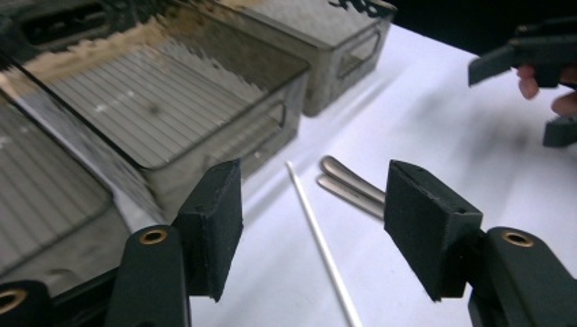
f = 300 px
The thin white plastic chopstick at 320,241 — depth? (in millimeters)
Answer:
222 mm
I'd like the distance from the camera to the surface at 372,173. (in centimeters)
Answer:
27.0 cm
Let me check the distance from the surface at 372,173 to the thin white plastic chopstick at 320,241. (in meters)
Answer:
0.087 m
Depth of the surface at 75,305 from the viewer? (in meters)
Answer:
0.060 m
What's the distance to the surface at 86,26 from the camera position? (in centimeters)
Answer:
32.0 cm
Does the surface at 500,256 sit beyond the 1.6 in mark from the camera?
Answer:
yes
